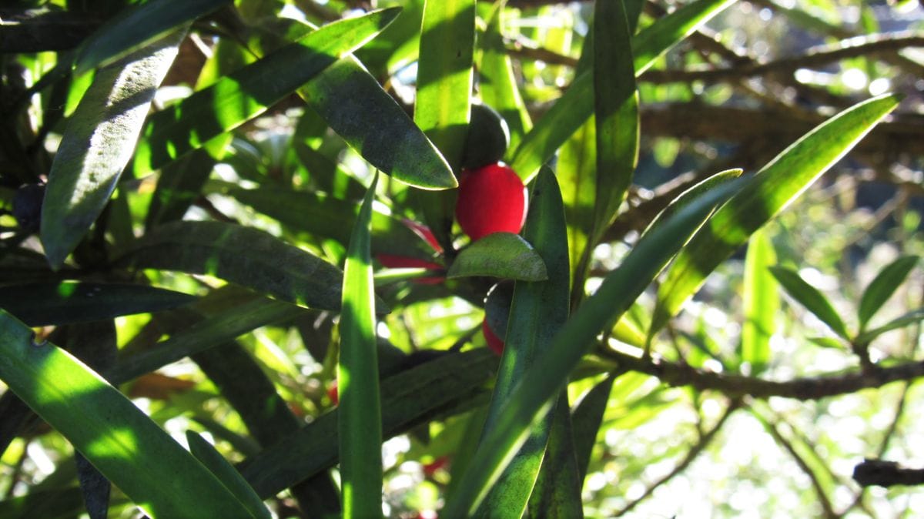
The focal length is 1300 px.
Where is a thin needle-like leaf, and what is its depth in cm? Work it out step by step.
Location: (359, 376)
Endpoints: (359, 515), (376, 175)
Size in pixels = √((376 − 359)² + (515 − 175)²) = 340 px
Physical size ≈ 4.7 cm
Depth = focal length × physical size / size in pixels = 1300 × 4.7 / 340 = 18.0 cm
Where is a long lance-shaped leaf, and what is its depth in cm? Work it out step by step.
Location: (530, 339)
Endpoints: (508, 514), (553, 174)
Size in pixels = √((553 − 508)² + (514 − 174)²) = 343 px
Physical size ≈ 5.1 cm
Depth = focal length × physical size / size in pixels = 1300 × 5.1 / 343 = 19.3 cm
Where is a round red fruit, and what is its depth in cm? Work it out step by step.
Location: (490, 202)
Endpoints: (467, 235), (512, 170)
Size in pixels = √((512 − 467)² + (235 − 170)²) = 79 px
Physical size ≈ 1.3 cm
Depth = focal length × physical size / size in pixels = 1300 × 1.3 / 79 = 21.4 cm
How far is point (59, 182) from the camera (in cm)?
17.6
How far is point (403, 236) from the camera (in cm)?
24.0
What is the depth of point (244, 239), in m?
0.214
